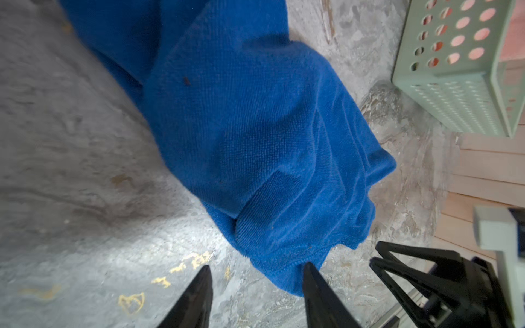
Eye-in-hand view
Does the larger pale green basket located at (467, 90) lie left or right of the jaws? right
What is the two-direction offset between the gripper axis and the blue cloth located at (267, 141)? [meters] right 0.006 m, up 0.055 m
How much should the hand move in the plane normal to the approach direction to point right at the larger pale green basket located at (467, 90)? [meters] right 0.229 m, up 0.070 m
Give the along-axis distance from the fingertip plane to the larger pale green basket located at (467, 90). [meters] roughly 0.148 m
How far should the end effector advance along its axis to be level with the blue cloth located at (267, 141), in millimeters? roughly 34 mm
